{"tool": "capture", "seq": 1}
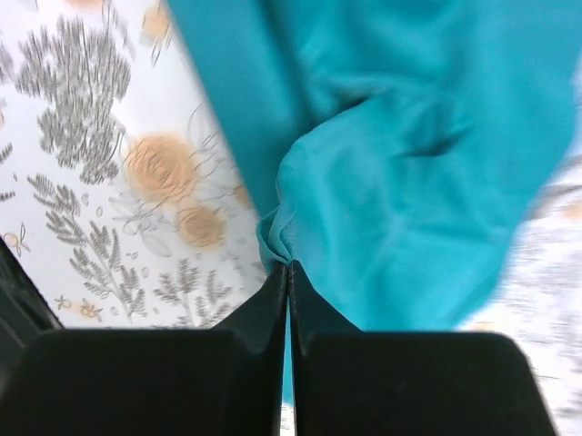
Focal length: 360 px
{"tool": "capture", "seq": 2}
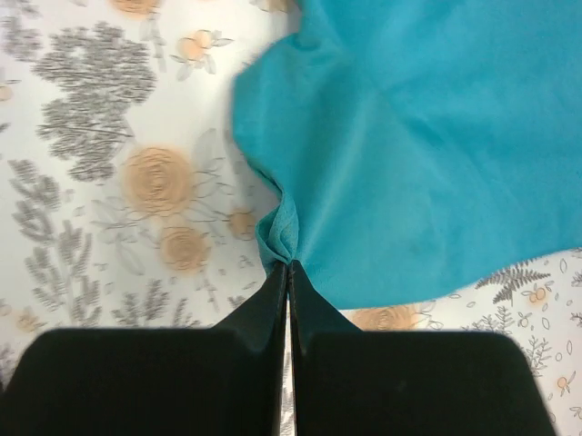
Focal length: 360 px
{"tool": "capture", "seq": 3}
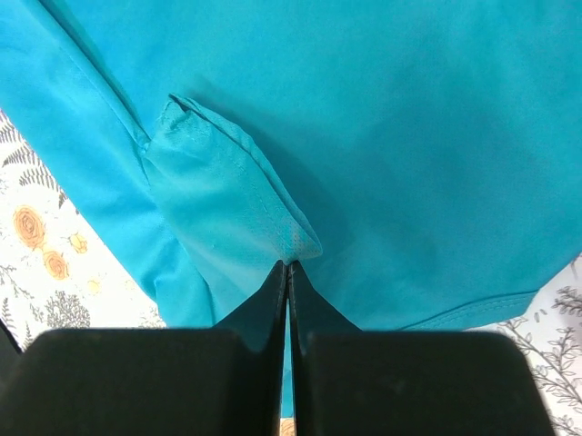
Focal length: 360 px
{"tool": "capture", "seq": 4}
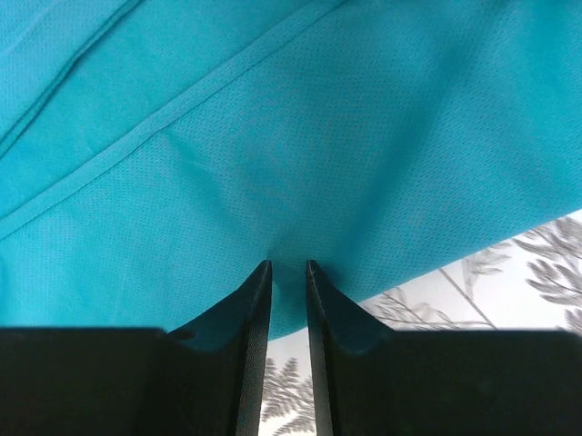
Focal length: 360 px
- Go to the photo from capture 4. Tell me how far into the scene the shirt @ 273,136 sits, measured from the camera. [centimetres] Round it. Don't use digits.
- Thirteen centimetres.
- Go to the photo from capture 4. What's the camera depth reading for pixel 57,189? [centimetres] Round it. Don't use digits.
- Sixteen centimetres.
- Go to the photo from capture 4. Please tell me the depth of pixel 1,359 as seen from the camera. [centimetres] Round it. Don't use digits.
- Three centimetres.
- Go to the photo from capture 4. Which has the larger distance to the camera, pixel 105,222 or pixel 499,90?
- Pixel 105,222.
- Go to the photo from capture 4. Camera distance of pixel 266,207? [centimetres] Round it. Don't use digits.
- Fourteen centimetres.
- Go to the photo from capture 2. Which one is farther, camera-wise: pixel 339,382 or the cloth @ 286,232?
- The cloth @ 286,232.
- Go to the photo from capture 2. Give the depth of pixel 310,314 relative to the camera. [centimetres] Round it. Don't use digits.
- Nine centimetres.
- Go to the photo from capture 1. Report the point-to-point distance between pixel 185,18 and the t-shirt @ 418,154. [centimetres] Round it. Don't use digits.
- Fifteen centimetres.
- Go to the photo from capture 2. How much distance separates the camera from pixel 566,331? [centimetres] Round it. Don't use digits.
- Twenty-seven centimetres.
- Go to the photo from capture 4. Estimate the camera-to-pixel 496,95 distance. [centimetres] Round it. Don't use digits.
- Eleven centimetres.
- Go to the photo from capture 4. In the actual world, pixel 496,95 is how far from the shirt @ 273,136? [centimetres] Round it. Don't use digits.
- Eight centimetres.
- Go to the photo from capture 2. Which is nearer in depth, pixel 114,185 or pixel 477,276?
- Pixel 114,185.
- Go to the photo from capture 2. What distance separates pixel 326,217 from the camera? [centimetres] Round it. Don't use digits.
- Twenty-one centimetres.
